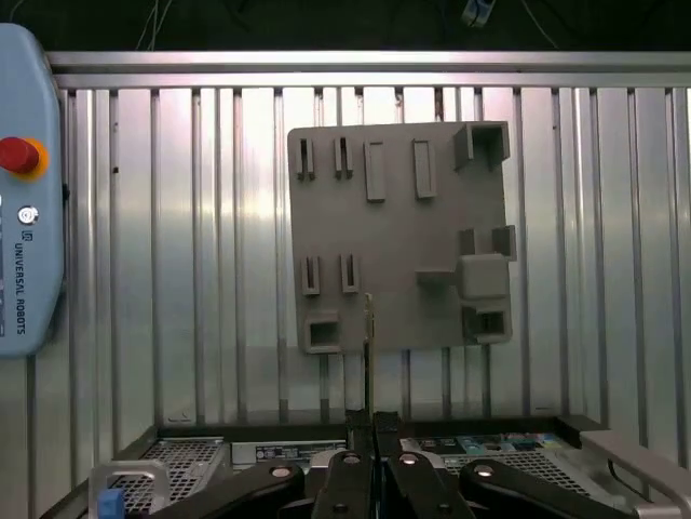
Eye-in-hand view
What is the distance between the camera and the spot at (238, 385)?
~410 millimeters
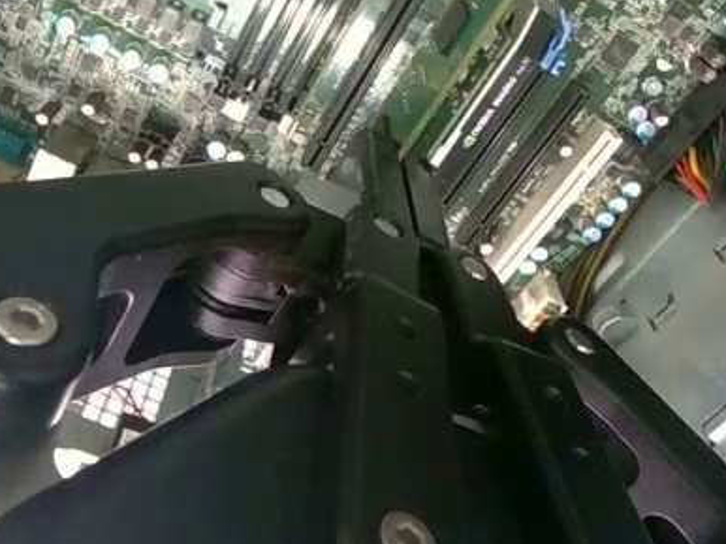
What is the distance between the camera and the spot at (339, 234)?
~126 millimeters
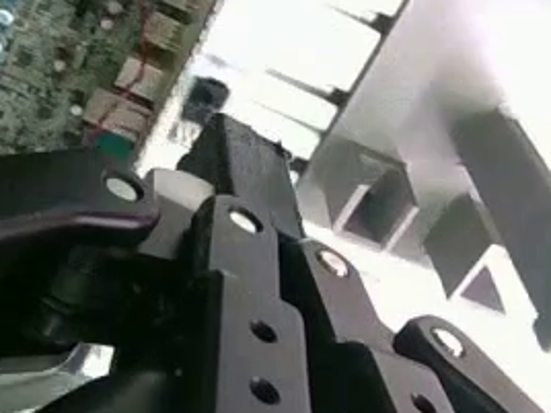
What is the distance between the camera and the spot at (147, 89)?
~324 millimeters
